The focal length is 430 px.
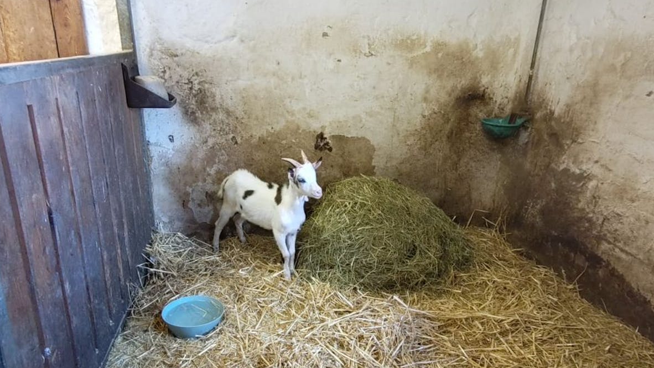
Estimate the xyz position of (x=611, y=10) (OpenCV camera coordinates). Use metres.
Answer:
(1.73, -1.05, 2.65)

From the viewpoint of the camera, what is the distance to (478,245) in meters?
3.45

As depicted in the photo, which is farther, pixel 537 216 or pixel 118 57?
pixel 537 216

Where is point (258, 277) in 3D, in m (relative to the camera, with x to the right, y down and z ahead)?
(-0.47, 0.64, 2.96)

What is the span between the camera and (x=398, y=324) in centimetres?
243

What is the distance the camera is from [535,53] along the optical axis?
3.31 metres

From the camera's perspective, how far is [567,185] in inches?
118

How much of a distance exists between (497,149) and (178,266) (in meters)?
2.67

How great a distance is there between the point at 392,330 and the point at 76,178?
1752mm

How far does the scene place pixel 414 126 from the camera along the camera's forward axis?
11.5 feet

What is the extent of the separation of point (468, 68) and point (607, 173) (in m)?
1.28

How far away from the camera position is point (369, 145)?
3.48 meters

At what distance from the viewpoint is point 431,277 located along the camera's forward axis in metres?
2.88

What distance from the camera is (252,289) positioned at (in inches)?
111

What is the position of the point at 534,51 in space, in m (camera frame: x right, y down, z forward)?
(1.58, -1.01, 3.31)

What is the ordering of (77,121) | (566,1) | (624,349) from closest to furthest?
(77,121) < (624,349) < (566,1)

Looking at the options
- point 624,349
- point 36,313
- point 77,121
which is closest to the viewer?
point 36,313

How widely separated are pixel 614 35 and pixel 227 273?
2897 millimetres

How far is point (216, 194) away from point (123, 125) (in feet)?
3.06

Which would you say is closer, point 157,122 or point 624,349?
point 624,349

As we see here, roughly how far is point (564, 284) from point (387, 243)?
1314 millimetres

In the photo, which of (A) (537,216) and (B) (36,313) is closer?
(B) (36,313)

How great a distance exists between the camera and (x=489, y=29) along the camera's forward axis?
333 cm
